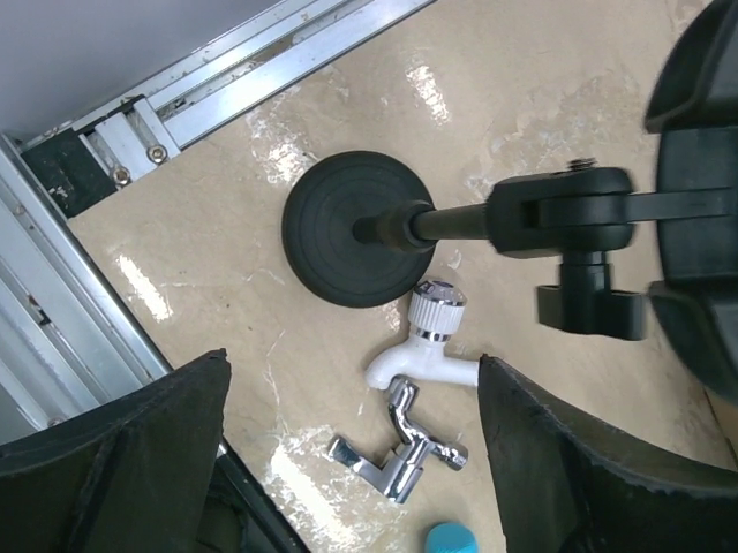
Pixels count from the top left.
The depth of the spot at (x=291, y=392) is 36 centimetres.
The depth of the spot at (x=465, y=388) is 38 centimetres.
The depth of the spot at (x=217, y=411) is 13 centimetres.
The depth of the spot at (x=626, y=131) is 38 centimetres.
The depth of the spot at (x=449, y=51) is 36 centimetres.
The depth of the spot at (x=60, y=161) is 35 centimetres.
